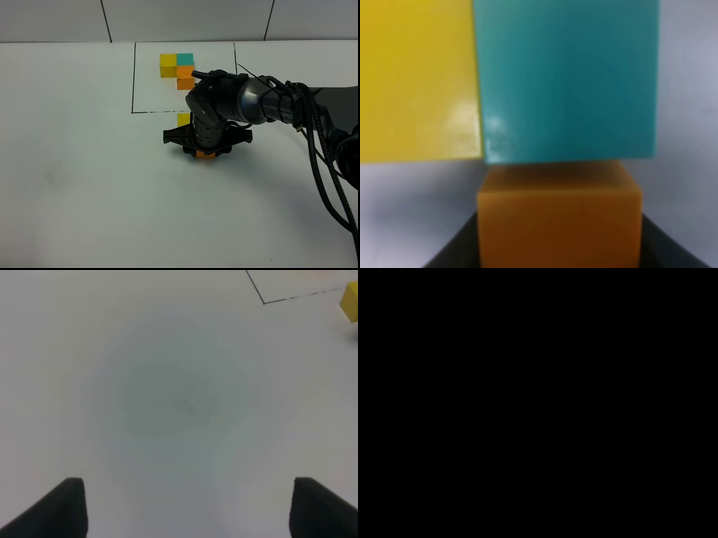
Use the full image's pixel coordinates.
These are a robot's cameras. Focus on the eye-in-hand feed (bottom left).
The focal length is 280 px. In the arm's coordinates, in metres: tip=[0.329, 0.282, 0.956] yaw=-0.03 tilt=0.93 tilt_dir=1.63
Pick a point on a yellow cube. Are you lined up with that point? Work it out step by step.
Yellow cube: pixel (351, 302)
Spot straight below the gripper: (200, 533)
Gap right in the image ≈ 0.244 m
Gap up in the image ≈ 0.315 m
Image right, in the arm's axes = (cos(yaw), sin(yaw)) = (cos(-0.03), sin(-0.03)) = (1.000, -0.030)
Image up, in the arm's axes = (-sin(yaw), cos(yaw)) = (0.030, 1.000)
Move = gap right × image right + gap up × image up = 0.244 × (1.000, -0.030) + 0.315 × (0.030, 1.000) = (0.253, 0.308) m
Goal = tip + move = (0.329, 0.282) + (0.253, 0.308) = (0.582, 0.590) m
Length of the move = √(0.253² + 0.308²) = 0.399 m
Lined up (within 0.02 m)? 0.399 ≥ 0.02, so no
